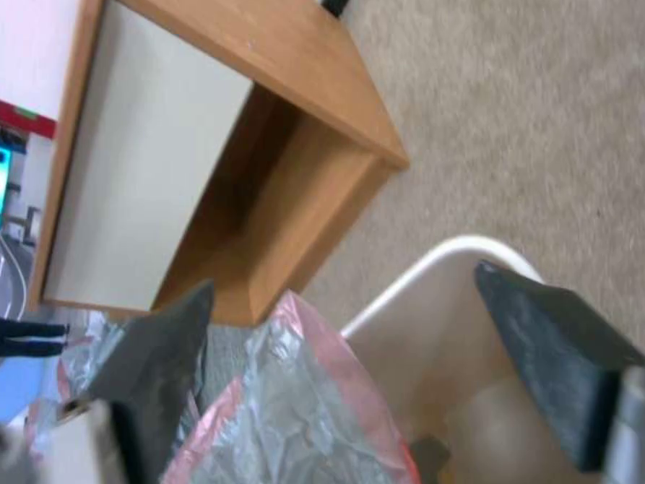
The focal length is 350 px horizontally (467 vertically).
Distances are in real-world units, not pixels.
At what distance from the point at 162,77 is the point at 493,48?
0.445 metres

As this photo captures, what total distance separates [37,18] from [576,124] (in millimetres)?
837

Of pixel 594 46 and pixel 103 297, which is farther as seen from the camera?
pixel 103 297

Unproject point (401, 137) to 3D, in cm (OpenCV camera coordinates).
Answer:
(13.5, -13.3, 60.5)

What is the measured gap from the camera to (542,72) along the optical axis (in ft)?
1.494

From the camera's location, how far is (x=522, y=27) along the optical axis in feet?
1.585

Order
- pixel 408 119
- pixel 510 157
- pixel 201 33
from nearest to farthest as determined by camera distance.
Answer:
pixel 201 33 < pixel 510 157 < pixel 408 119

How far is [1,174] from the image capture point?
15.605ft

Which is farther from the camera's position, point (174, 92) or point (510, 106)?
point (510, 106)

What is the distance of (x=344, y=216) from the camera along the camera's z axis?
641 mm

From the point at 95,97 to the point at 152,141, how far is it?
0.069 meters

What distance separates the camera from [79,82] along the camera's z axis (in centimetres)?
32.6

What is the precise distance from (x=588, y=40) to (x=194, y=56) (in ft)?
1.486

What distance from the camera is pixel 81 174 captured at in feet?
1.320

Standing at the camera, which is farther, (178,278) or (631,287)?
(178,278)

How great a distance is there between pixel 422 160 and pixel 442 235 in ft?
0.339

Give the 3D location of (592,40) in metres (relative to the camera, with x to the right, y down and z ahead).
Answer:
(0.318, -0.178, 0.418)

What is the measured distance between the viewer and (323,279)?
0.697 m

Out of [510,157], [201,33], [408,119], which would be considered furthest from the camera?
[408,119]

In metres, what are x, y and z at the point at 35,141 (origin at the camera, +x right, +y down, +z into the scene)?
(-0.791, -0.207, 0.961)

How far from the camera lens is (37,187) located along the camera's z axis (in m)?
1.012

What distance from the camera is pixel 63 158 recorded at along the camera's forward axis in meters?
0.367

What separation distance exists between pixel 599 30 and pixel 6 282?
5.862m
